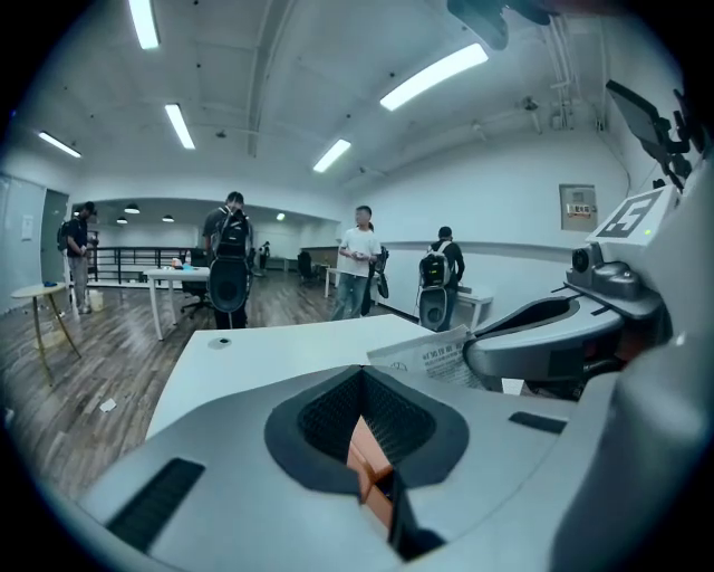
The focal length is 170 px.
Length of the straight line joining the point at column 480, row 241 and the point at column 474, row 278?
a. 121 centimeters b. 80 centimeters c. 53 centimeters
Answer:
c.
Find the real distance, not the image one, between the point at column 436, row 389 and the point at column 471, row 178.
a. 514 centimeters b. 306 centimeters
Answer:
b.
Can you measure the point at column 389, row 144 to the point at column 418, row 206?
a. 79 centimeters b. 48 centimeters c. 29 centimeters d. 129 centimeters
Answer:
d.
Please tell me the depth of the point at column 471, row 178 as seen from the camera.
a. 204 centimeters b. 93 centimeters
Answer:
a.
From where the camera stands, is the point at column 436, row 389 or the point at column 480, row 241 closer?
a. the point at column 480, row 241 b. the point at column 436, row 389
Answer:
b.
